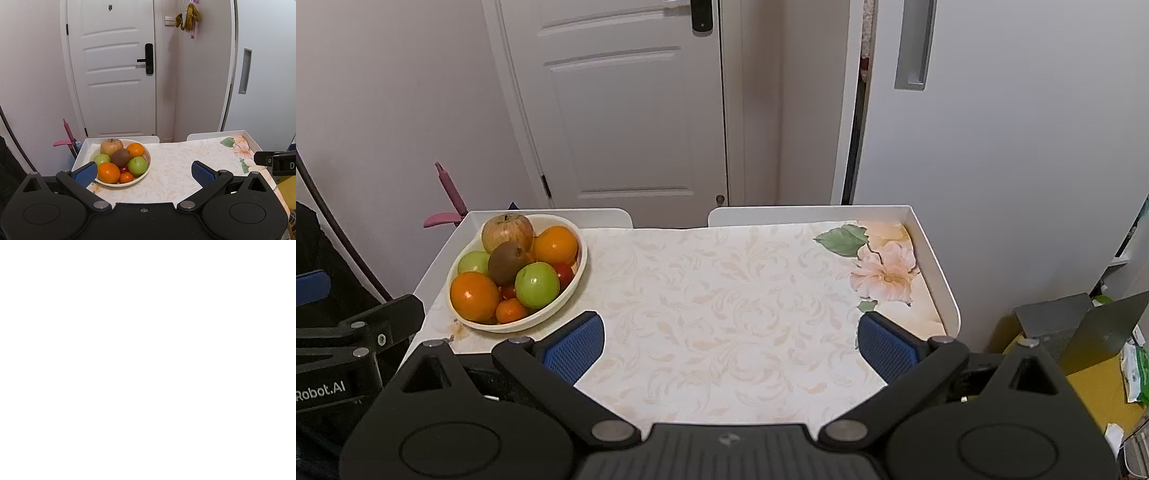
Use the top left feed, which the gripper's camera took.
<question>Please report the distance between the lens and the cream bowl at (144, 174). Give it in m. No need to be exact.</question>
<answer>0.37 m</answer>
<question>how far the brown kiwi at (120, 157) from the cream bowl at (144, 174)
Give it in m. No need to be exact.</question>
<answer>0.08 m</answer>
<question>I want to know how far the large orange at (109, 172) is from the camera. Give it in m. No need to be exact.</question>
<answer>0.34 m</answer>
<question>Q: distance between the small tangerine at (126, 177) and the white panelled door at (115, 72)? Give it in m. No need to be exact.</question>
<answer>1.06 m</answer>
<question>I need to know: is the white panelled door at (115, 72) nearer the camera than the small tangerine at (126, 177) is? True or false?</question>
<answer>false</answer>
